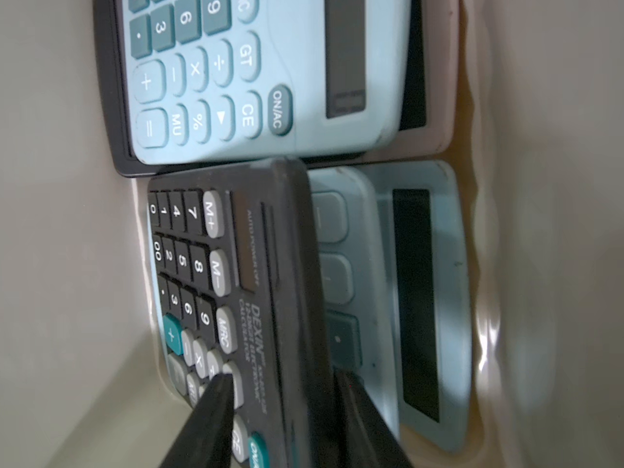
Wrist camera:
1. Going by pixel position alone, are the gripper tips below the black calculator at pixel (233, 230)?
Yes.
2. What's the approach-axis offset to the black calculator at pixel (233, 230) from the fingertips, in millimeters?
I'd say 27 mm.
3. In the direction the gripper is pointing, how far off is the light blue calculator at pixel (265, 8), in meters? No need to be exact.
0.08 m in the pointing direction.
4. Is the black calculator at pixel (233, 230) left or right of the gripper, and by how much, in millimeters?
I'd say 15 mm to the left.
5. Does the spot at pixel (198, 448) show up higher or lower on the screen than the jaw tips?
The spot at pixel (198, 448) is lower in the camera image.
